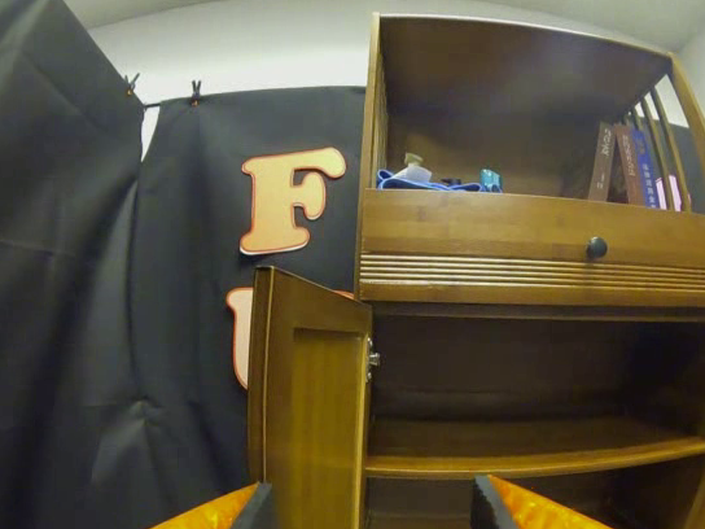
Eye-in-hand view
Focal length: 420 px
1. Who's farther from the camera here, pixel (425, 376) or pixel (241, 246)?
Pixel (241, 246).
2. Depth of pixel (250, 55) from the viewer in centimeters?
216.5 centimetres.
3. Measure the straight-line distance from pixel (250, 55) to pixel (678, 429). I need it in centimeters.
269.2 centimetres.
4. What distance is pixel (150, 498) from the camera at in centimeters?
79.1 centimetres.
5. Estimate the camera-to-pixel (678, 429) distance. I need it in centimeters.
48.3 centimetres.
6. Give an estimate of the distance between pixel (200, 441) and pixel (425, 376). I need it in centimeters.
67.2 centimetres.
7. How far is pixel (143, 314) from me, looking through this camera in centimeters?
96.1 centimetres.
